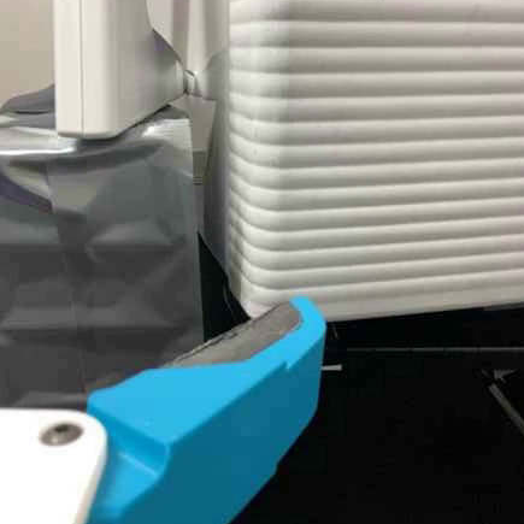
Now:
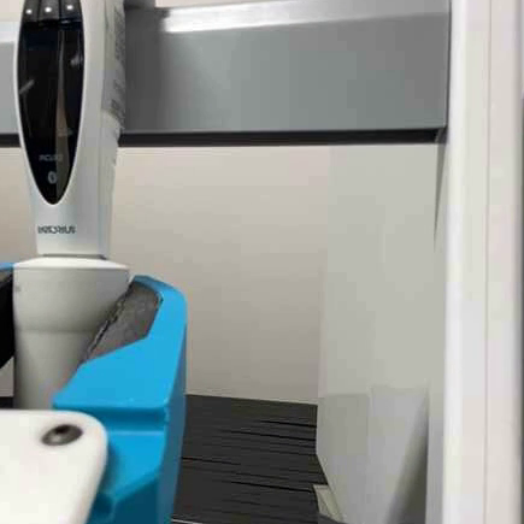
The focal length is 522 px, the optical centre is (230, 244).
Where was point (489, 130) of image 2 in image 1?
out of view
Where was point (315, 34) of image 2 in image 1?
out of view
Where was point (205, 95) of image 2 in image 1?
out of view
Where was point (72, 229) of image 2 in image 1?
out of view
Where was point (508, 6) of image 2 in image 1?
out of view
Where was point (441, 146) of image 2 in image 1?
out of view
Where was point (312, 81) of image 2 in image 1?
out of view
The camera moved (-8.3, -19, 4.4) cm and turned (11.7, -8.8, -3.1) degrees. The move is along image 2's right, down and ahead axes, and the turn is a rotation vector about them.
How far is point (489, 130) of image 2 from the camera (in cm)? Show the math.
Same point in image 1: out of view, so can't triangulate
Depth: about 16.0 cm
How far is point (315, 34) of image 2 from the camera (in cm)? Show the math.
Same point in image 1: out of view, so can't triangulate
Depth: about 18.3 cm
